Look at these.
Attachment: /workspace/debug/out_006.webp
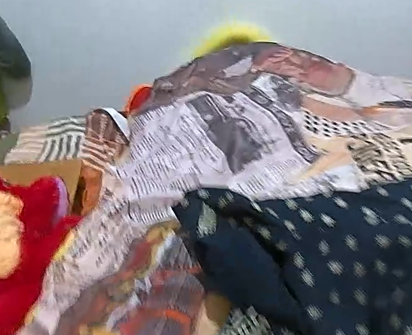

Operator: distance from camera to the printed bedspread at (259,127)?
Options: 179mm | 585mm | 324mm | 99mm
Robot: 585mm
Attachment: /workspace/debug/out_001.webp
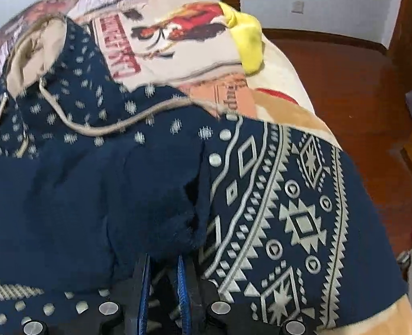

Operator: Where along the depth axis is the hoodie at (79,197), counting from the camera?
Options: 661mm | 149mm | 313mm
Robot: 149mm
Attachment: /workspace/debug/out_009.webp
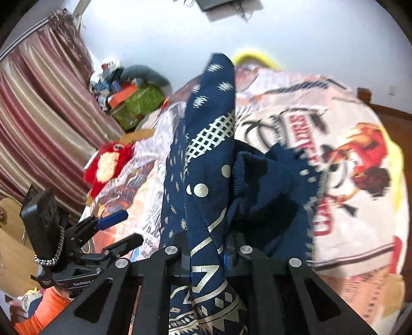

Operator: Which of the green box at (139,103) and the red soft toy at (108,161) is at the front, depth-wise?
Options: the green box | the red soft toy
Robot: the red soft toy
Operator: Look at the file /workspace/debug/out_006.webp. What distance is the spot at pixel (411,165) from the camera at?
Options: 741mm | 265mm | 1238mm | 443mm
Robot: 443mm
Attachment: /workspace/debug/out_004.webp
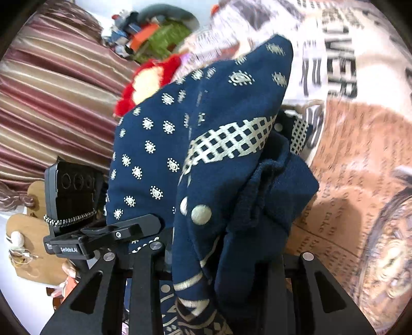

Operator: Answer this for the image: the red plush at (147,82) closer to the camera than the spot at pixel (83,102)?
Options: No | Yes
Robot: Yes
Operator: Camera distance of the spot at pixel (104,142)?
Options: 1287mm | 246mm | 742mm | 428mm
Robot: 1287mm
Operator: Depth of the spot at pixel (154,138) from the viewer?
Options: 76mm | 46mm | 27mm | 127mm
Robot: 127mm
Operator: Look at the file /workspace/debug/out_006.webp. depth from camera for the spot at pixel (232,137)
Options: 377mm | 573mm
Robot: 573mm
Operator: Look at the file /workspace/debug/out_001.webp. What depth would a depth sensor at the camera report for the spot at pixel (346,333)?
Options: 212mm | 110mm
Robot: 110mm
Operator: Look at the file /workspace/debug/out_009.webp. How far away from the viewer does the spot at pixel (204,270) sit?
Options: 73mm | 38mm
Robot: 73mm
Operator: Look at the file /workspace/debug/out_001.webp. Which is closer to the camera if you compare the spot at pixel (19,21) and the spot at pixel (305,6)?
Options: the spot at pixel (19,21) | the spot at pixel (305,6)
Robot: the spot at pixel (19,21)
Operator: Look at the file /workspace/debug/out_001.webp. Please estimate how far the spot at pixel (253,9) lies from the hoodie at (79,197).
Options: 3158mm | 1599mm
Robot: 1599mm
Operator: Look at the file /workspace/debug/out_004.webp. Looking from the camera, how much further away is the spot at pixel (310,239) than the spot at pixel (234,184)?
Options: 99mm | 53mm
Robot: 53mm
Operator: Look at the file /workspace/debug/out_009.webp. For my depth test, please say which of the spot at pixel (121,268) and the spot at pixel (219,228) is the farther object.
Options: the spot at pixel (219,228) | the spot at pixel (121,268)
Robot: the spot at pixel (219,228)
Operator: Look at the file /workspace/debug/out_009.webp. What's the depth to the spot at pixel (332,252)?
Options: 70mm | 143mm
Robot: 143mm
